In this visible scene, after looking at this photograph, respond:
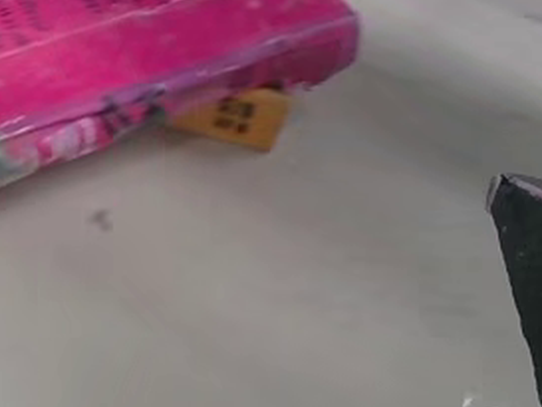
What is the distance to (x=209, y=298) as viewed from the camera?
0.738 ft

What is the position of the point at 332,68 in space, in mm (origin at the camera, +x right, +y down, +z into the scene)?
(21, -48, 280)

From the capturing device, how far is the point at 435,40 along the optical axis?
1.221ft

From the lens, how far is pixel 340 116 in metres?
0.310

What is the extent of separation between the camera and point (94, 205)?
0.241 meters

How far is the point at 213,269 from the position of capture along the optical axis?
0.768ft

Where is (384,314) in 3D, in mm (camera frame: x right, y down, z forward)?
(33, 33, 239)

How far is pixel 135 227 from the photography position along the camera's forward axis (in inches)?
9.41

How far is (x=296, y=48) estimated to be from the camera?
26.0 cm

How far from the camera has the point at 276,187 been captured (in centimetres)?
27.0

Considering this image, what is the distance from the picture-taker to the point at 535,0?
440 mm

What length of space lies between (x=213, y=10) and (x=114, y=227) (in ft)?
0.250

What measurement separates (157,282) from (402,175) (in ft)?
0.361

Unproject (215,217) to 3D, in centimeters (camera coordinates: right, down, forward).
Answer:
(-1.8, 0.4, 25.1)

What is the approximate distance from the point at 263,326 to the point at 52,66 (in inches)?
3.74

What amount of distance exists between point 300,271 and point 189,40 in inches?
3.10

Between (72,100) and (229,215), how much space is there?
2.59 inches
